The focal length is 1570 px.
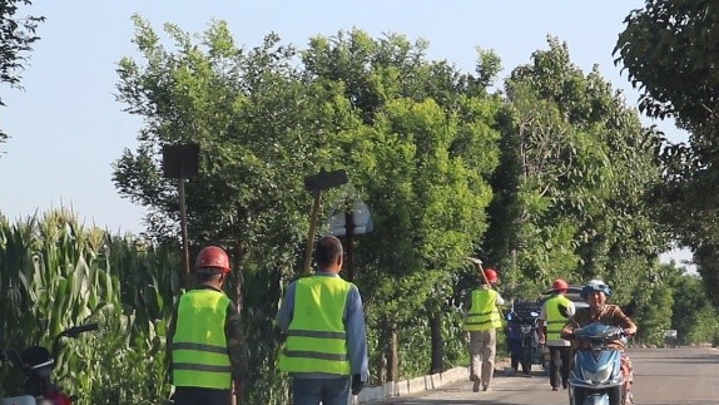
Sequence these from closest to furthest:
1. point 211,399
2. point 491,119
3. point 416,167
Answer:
point 211,399 < point 416,167 < point 491,119

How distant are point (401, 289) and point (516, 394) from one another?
9.96 feet

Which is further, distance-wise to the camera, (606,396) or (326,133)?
(326,133)

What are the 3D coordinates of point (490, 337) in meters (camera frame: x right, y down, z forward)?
(2.28, 2.36, 27.33)

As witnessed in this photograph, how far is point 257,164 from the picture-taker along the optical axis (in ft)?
68.2

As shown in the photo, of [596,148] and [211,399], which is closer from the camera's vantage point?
[211,399]

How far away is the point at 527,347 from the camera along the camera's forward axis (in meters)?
35.4

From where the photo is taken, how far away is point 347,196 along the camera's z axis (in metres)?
24.0

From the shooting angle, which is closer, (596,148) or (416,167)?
(416,167)

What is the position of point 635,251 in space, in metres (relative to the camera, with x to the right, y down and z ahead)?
(9.03, 1.60, 51.09)

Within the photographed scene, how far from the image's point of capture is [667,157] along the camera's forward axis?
20.4 meters

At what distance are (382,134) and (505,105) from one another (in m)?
12.0

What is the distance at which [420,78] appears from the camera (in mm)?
37003

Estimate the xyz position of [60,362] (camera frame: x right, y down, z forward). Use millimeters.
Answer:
(-2825, 1517, 14927)

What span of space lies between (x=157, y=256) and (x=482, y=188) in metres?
13.5

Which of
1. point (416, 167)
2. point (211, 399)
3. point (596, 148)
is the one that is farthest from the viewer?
point (596, 148)

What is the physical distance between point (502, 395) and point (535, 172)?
44.2 ft

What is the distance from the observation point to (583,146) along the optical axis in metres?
43.3

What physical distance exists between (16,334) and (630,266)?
2142 inches

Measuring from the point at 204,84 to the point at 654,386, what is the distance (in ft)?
37.7

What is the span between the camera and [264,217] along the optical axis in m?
21.7

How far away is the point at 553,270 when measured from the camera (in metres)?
42.6

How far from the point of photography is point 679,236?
32055 mm
